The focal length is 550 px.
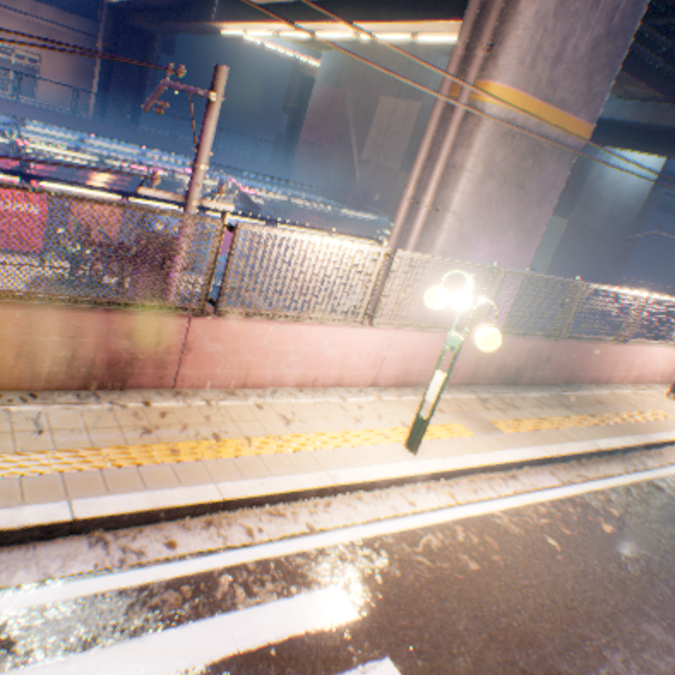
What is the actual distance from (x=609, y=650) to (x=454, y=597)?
4.86ft

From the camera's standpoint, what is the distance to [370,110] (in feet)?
88.3

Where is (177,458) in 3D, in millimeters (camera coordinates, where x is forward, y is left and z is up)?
(5553, 1673, -1236)

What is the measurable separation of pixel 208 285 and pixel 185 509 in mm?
2563

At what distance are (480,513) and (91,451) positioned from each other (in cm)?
459

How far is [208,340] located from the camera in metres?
6.69

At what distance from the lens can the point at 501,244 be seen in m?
11.6

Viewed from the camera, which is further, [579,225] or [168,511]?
[579,225]

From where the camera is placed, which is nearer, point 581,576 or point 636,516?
point 581,576

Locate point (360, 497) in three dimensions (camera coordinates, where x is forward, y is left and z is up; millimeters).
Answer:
(6381, -221, -1810)

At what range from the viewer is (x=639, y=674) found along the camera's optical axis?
5.40 meters

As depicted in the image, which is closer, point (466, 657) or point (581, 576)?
point (466, 657)

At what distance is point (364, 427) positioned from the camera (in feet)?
24.8

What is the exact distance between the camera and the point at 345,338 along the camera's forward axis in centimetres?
800

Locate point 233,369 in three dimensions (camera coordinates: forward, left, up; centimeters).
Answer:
(711, 140, -41)

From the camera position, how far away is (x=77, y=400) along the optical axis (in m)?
5.87

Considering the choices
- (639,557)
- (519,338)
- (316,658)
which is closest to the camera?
(316,658)

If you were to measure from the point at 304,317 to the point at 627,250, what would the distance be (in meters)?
36.5

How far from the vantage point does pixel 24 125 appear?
17.8m

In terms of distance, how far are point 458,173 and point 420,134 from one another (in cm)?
1518

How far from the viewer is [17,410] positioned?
5.38 meters

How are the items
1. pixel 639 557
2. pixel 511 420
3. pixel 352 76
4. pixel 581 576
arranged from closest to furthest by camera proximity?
pixel 581 576
pixel 639 557
pixel 511 420
pixel 352 76

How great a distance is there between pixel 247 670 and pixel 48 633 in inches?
55.8
